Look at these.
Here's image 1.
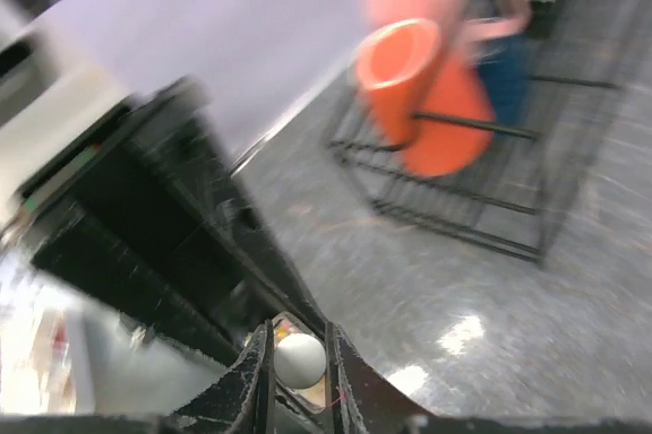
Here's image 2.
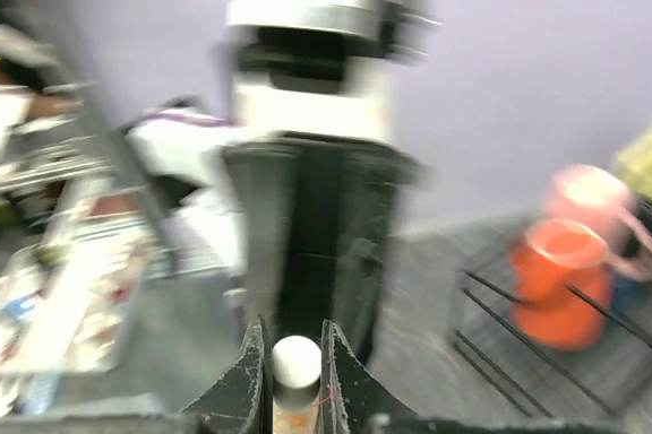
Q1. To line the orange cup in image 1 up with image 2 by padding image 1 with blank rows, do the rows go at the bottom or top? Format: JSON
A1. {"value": "top"}

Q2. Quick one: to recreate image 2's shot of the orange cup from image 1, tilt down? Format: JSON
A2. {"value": "no"}

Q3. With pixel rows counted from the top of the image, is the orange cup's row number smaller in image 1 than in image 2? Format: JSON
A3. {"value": "yes"}

